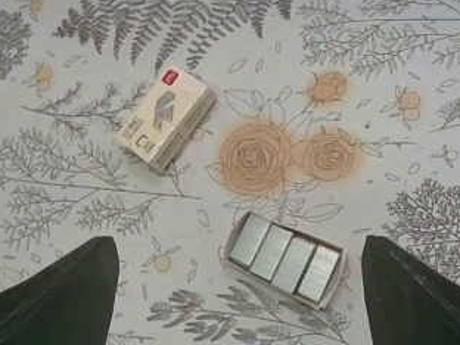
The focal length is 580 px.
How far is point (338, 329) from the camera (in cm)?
28.8
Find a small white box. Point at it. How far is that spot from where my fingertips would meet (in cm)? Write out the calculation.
Where the fingertips would meet: pixel (238, 249), depth ≈ 14.9 cm
Small white box: pixel (179, 100), depth ≈ 32.0 cm
Ahead = object depth - fingertip depth = 32.0 - 14.9 = 17.1 cm
Right of the fingertips ≈ -3.4 cm
Down from the fingertips ≈ -6.0 cm
Straight-line distance = sqrt(ahead^2 + right^2 + down^2) = sqrt(17.1^2 + (-3.4)^2 + (-6.0)^2) = 18.4 cm
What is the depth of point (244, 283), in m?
0.305
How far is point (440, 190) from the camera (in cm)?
29.2
